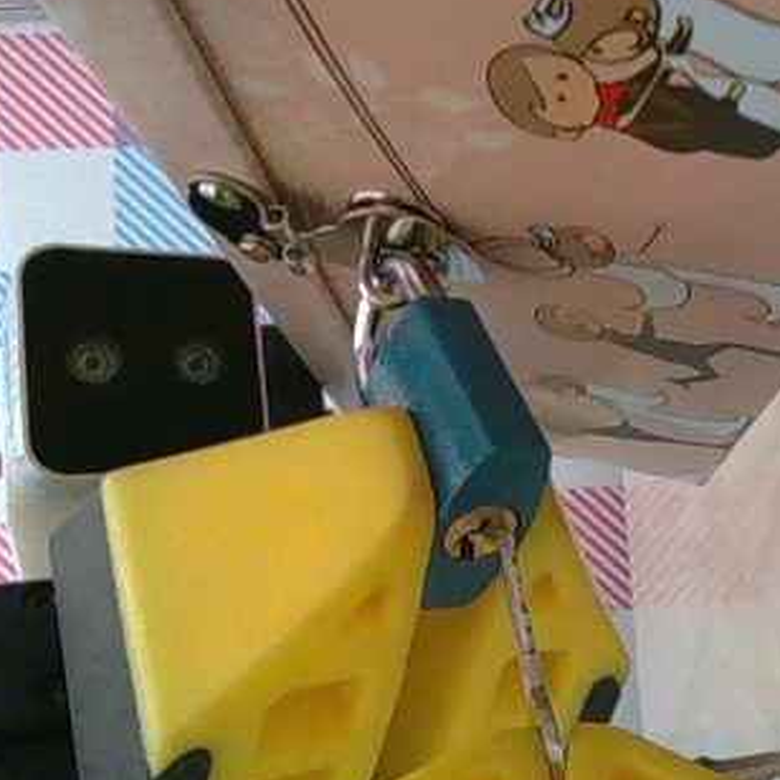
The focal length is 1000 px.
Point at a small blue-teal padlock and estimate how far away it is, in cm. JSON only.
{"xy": [436, 368], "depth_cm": 10.2}
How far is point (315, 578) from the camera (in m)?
0.097
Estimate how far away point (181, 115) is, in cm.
10.4
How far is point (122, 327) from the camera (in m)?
0.176
